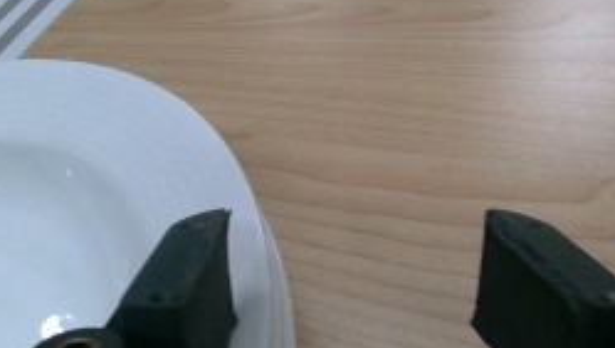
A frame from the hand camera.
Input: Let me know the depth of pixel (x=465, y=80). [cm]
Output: Somewhere near 22.5 cm.
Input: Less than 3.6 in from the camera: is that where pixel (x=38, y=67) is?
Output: nope
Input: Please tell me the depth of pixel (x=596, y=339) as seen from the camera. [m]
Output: That's 0.067 m.
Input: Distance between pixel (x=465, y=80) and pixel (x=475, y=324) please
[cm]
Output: My estimate is 14.6 cm.
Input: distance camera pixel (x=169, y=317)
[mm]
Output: I'd say 67 mm.
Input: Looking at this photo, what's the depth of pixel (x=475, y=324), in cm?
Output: Roughly 9.9 cm from the viewpoint.
